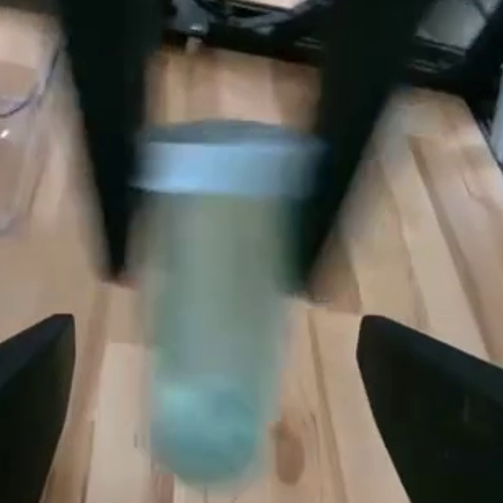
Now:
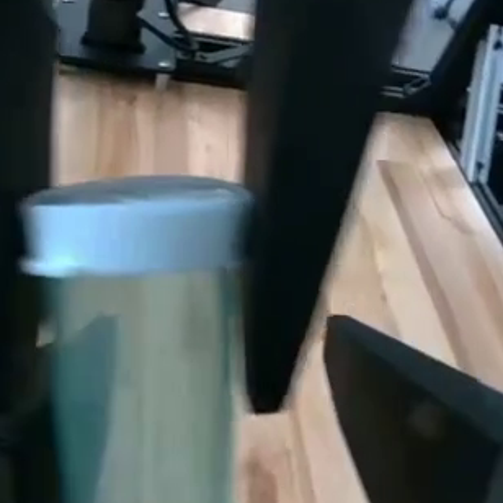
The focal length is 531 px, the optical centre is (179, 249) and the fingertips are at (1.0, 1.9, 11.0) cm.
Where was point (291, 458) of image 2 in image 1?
[317, 423]
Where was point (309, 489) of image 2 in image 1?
[334, 453]
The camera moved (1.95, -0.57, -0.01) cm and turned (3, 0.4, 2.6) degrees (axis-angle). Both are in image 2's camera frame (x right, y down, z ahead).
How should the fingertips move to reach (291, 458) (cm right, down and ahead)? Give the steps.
Same point in image 1: (317, 423)
Lens distortion: small
With the camera's turn undone = (317, 423) rotated by (-3, -0.4, -2.6) degrees = (324, 447)
Parallax in x = 324 - 291 = 33 px
Pixels from centre = 324 - 179 = 145 px
Depth = (focal length · move right - pixels from centre · move ahead) / parallax = (531 · 1.95 - 145 · (-0.01)) / 33 = (1035.45 - (-1.45)) / 33 = 1036.9 / 33 = 31.4 cm
Right of the camera = (x - centre x) · depth / focal length = (291 - 179) · 31.4 / 531 = 6.6 cm
Down from the camera = (y - centre y) · depth / focal length = (458 - 249) · 31.4 / 531 = 12.4 cm
From the fingertips = (right, down, depth) - fingertips = (6.6, 12.4, 31.4) - (1.0, 1.9, 11.0) = (5.6, 10.5, 20.4) cm
Between the fingers? no
